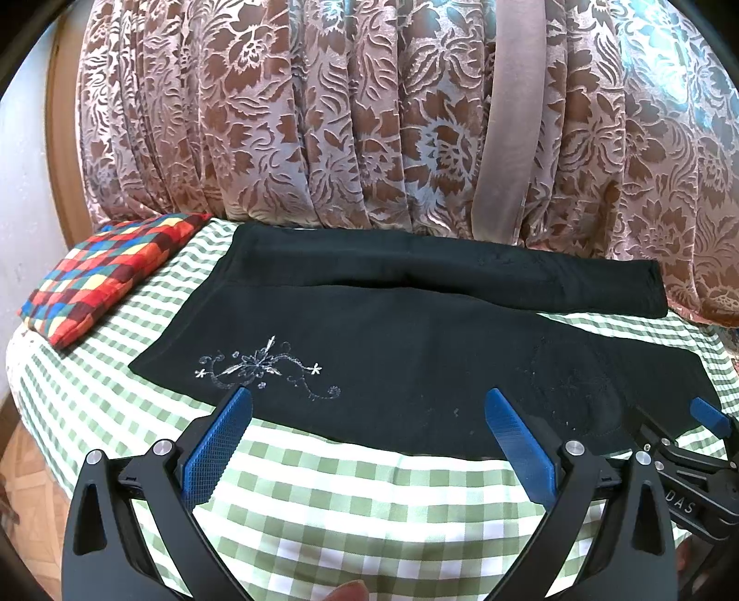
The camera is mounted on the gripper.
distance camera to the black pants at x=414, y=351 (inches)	10.7
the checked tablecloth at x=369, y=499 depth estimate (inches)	6.6
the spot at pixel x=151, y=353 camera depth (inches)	10.7
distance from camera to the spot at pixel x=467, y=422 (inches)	8.4
